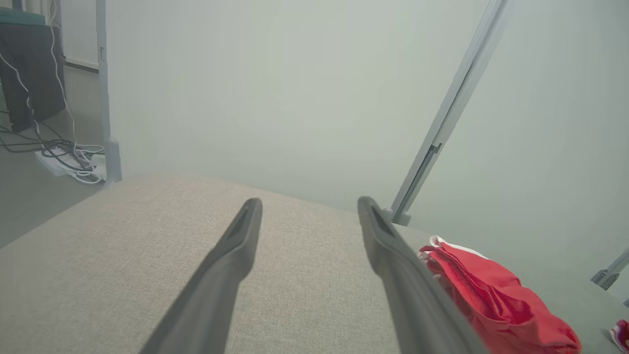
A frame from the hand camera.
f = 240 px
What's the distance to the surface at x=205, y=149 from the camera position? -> 74.6 centimeters
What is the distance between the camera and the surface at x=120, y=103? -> 69.0 centimeters
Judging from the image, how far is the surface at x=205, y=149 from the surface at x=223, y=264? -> 74.5 centimeters
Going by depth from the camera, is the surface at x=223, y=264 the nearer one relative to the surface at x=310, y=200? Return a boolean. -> true
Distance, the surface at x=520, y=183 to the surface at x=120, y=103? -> 127.9 centimeters
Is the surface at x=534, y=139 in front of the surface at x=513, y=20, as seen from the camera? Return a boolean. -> false
